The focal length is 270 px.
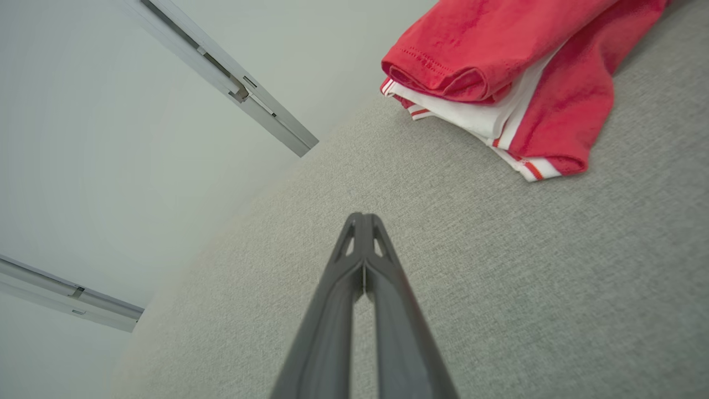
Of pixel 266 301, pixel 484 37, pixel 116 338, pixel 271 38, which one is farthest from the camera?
pixel 116 338

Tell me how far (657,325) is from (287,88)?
0.48m

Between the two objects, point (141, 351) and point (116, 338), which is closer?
point (141, 351)

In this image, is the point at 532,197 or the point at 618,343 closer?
the point at 618,343

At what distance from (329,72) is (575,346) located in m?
0.46

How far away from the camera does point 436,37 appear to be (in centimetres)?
19.9

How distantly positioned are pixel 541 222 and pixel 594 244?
25 millimetres

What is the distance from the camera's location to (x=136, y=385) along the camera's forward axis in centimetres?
39.1

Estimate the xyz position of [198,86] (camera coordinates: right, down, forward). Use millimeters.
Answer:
(-243, -178, 423)

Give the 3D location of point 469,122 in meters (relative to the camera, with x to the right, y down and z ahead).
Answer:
(0.077, -0.051, 0.182)

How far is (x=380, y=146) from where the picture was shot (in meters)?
0.29

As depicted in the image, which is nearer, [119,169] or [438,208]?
[438,208]

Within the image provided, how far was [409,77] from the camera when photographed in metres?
0.21

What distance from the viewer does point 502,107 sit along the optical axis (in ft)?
0.54

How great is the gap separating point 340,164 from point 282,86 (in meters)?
0.22

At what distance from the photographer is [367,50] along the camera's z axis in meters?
0.46

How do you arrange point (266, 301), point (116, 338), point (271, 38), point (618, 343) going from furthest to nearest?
1. point (116, 338)
2. point (271, 38)
3. point (266, 301)
4. point (618, 343)

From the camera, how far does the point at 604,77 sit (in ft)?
0.48

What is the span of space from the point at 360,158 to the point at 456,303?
0.19 meters

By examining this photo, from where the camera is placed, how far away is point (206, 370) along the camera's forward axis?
0.28 metres

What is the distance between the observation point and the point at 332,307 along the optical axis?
0.07 m

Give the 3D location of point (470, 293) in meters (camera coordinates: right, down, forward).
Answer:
(0.064, 0.052, 0.151)

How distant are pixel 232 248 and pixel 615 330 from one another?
423 mm
